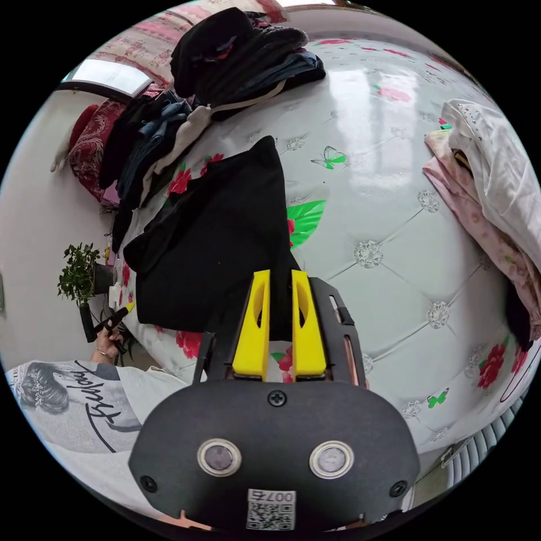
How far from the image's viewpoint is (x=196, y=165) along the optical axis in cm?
41.6

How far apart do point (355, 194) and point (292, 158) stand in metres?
0.143

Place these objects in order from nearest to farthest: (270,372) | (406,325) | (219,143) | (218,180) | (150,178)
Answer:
1. (406,325)
2. (270,372)
3. (218,180)
4. (219,143)
5. (150,178)

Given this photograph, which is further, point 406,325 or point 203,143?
point 203,143

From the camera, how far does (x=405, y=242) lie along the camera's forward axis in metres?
0.162

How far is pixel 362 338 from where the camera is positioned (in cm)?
18.0

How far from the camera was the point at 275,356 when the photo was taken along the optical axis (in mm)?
211

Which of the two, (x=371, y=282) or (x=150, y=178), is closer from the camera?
(x=371, y=282)

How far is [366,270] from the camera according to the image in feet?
0.609

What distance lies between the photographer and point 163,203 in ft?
1.631

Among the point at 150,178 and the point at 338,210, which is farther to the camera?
the point at 150,178

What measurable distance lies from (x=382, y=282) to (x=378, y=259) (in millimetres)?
31

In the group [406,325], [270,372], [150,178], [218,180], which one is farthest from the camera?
[150,178]

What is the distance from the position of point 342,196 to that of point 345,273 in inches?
4.58

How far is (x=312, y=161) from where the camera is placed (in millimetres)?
233

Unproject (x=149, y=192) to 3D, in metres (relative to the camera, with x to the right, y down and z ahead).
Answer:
(-0.566, -0.389, 0.554)

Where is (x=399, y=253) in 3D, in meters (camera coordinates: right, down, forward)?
(0.170, -0.028, 0.165)

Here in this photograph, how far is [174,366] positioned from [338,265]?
0.458 meters

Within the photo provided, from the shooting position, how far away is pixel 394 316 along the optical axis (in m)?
0.163

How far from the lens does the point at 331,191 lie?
0.214 meters

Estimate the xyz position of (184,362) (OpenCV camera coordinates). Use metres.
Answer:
(-0.208, 0.211, 0.319)

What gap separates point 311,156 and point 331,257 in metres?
0.192

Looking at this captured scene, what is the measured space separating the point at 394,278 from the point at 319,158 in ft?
0.755
